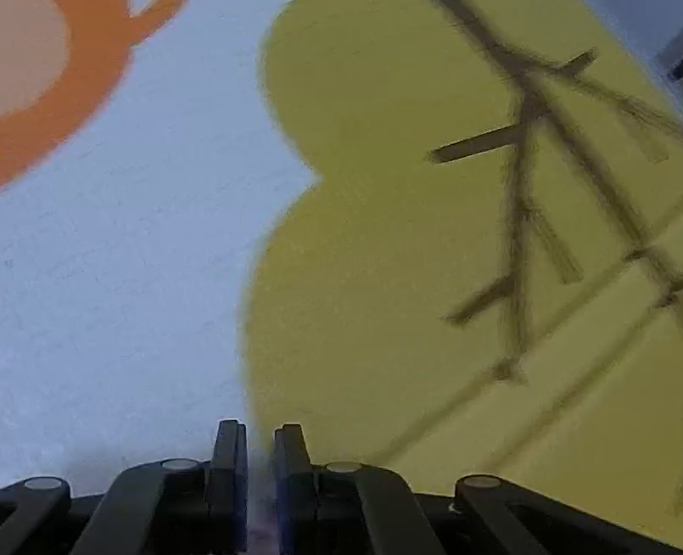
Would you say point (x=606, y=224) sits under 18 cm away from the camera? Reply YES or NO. NO
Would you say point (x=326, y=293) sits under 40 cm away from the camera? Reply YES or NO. YES
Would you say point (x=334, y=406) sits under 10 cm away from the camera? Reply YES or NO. NO
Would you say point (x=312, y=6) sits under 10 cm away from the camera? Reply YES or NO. NO
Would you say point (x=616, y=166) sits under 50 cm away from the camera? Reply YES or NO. YES
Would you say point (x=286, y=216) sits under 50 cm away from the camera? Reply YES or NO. YES
